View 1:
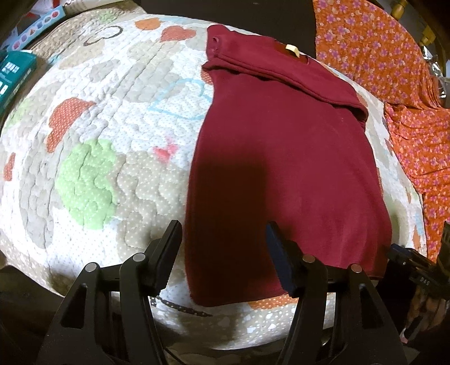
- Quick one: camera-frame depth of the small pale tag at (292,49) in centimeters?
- The depth is 31.8cm.
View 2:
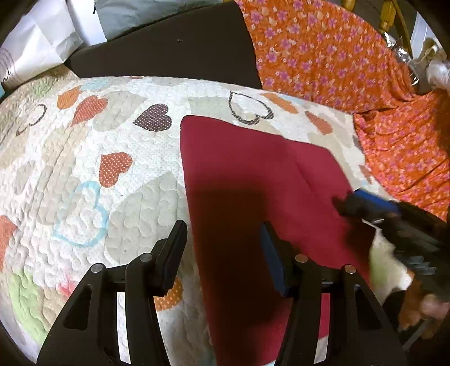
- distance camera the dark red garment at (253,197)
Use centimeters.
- Somewhere near 16.1cm.
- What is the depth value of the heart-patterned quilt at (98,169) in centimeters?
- 20.9cm.
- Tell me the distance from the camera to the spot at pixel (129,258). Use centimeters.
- Somewhere near 15.7cm.
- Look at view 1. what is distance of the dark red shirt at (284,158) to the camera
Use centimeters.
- The depth is 19.8cm.
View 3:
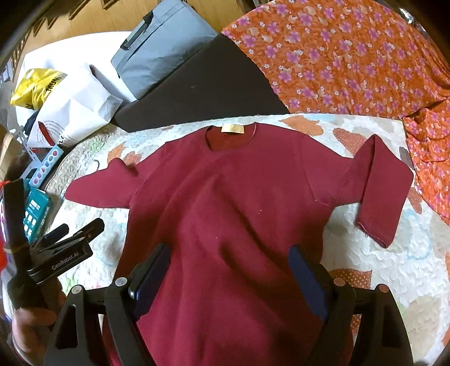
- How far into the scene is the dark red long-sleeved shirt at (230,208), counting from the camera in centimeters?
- About 24.6cm.
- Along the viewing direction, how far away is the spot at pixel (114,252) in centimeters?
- Somewhere near 27.2cm.
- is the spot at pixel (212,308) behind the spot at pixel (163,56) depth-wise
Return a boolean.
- false
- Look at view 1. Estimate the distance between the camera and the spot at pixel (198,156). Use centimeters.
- 17.5cm or so.
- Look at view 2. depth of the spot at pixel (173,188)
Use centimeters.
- Roughly 21.4cm from the viewpoint.
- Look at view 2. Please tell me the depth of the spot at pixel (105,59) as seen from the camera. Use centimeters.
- The camera is 32.6cm from the spot at pixel (105,59).
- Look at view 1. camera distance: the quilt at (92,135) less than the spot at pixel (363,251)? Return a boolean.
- true
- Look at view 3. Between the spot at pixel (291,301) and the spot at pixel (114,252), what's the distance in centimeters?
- About 30.5cm.
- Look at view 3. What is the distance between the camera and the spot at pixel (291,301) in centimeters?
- The camera is 15.7cm from the spot at pixel (291,301).
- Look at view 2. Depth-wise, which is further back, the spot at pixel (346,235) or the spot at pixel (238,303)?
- The spot at pixel (346,235) is deeper.
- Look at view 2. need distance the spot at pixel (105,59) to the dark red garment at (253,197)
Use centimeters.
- About 56.4cm, straight-line.
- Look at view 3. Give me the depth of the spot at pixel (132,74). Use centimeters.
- It's about 41.9cm away.
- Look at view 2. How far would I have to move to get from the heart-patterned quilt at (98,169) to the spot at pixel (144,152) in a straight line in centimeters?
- Close to 7.6cm.
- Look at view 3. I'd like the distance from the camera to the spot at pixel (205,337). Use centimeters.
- 14.7cm.
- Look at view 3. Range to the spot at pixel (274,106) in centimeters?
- About 41.7cm from the camera.
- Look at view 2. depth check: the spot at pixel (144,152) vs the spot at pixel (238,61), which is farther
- My answer is the spot at pixel (238,61).
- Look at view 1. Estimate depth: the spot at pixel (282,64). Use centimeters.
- Around 25.0cm.
